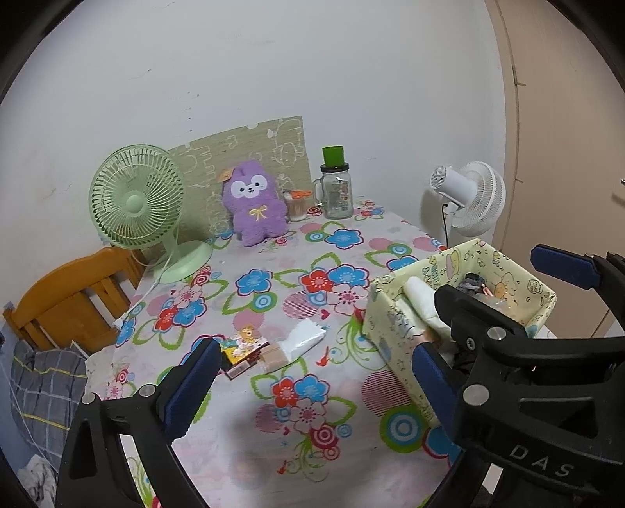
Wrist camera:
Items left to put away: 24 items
Q: What's the distance to the pale yellow fabric box seen at (390, 312) from the camera position (cm)? Round it. Leave out the unit.
A: 22
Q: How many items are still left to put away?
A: 24 items
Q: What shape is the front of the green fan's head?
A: The front of the green fan's head is round.
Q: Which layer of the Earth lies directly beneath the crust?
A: The mantle
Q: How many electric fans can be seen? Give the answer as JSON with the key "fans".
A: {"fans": 2}
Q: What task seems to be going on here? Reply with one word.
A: Tidying
